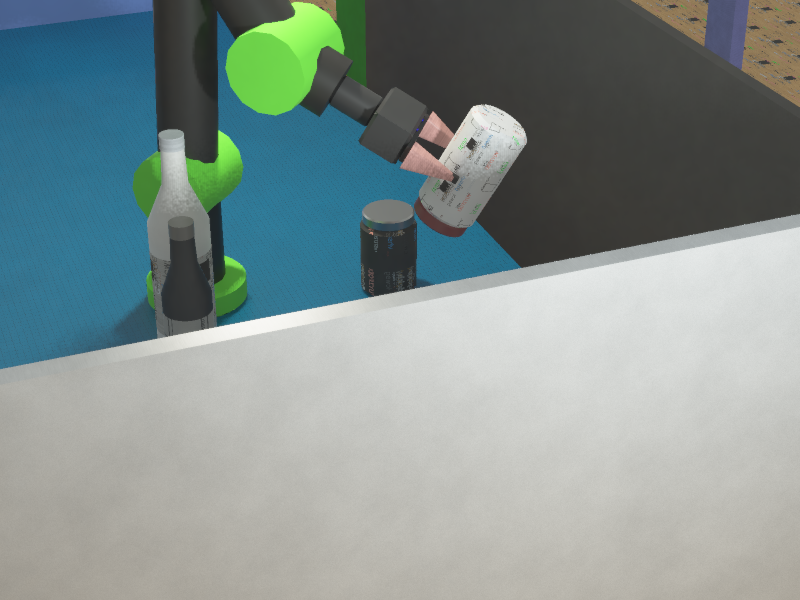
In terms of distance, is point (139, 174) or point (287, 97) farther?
point (139, 174)

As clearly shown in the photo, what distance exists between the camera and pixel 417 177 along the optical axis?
245.4 centimetres

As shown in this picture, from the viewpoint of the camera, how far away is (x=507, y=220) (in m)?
2.811

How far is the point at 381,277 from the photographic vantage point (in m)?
2.099

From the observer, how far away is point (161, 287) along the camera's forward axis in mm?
1925

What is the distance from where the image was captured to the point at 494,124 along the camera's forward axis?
181.6cm

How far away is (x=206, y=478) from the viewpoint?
1.164 m

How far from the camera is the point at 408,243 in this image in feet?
6.839

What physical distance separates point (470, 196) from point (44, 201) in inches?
32.49

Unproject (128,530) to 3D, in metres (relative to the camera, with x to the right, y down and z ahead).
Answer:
(-0.201, 0.171, 1.160)

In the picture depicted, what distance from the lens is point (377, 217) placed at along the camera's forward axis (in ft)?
6.799

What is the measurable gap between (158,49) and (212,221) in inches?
9.60

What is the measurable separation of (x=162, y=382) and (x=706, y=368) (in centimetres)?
46.3

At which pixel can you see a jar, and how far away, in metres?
(475, 167), 1.826 metres

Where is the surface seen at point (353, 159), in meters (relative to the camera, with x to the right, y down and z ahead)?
(-0.075, -0.226, 2.514)

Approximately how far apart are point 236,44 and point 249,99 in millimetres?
67

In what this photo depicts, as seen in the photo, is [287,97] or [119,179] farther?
[119,179]

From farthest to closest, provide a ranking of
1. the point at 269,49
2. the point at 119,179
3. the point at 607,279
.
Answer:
the point at 119,179 → the point at 269,49 → the point at 607,279
